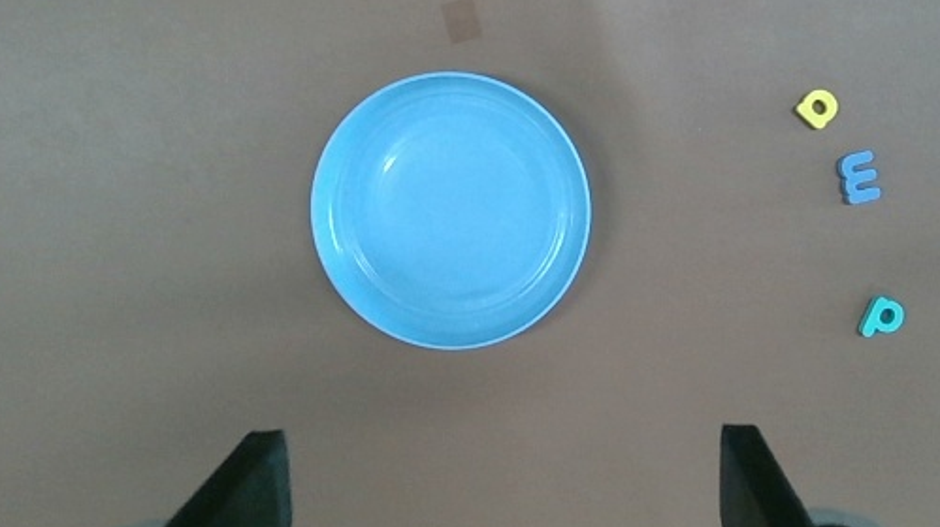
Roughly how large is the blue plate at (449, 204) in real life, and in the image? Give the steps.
Actual size ≈ 19.8 cm
Edge pixels: (351, 111), (548, 308)
Apparent size = √((548 - 351)² + (308 - 111)²) = 279 px
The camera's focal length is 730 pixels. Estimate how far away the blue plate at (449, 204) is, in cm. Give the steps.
Depth = focal length · actual size / apparent size = 730 · 19.8 / 279 = 51.8 cm
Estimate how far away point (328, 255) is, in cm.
52.3
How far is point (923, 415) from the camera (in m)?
0.547
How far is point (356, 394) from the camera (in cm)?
55.2
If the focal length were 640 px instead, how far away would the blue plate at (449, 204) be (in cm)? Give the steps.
Depth = focal length · actual size / apparent size = 640 · 19.8 / 279 = 45.4 cm
